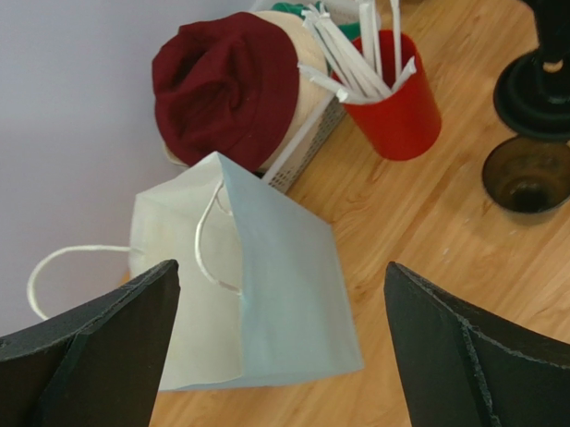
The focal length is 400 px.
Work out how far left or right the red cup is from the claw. Roughly 14.0 cm to the right for the red cup.
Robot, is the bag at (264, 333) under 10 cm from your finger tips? no
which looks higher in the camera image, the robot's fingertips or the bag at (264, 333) The robot's fingertips are higher in the camera image.
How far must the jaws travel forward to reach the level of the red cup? 32.6 cm along the approach axis.
